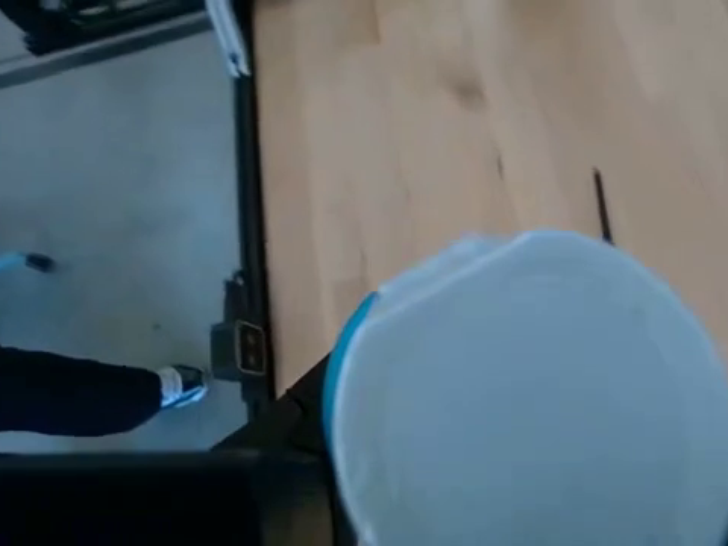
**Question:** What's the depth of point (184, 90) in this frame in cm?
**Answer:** 170.0

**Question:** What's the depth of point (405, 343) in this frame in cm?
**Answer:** 5.5

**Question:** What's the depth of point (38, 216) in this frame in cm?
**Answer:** 167.8

